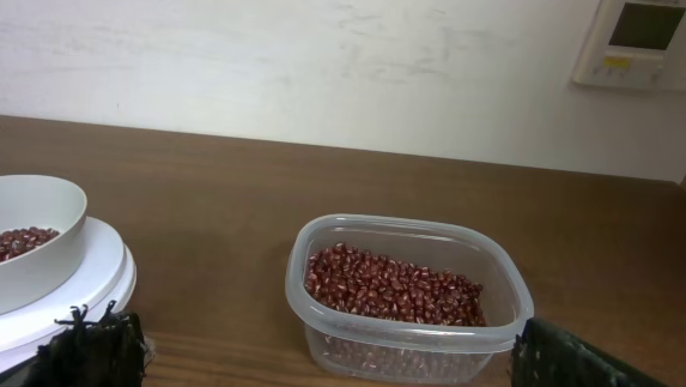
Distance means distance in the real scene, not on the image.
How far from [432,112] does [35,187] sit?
1.640 feet

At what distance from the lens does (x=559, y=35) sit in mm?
541

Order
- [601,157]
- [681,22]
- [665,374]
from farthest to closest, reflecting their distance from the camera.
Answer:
1. [601,157]
2. [681,22]
3. [665,374]

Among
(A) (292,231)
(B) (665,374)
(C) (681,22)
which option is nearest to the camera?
(B) (665,374)

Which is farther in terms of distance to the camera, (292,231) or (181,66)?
(181,66)

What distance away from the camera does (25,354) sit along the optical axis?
0.773 feet

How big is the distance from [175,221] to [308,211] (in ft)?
0.48

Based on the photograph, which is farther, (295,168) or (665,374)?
(295,168)

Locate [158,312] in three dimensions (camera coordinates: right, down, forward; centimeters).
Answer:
(-14.8, 9.5, 30.6)

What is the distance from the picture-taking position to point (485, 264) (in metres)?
0.30

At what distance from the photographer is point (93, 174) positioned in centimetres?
48.0

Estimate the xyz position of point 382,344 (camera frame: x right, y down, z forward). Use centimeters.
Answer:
(2.3, 8.7, 22.4)

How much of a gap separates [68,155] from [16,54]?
0.657 ft

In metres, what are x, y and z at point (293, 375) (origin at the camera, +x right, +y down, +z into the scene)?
(-0.035, 0.128, 0.271)

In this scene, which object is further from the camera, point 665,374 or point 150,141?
point 150,141

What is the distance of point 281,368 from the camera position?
0.28 metres

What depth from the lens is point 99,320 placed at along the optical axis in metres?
0.27

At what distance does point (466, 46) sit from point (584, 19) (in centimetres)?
15.8

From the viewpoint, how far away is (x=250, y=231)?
1.347ft

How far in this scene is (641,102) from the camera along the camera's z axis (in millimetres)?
585

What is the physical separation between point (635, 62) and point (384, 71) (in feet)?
1.14

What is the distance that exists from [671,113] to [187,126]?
745 mm

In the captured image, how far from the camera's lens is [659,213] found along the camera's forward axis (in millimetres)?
543
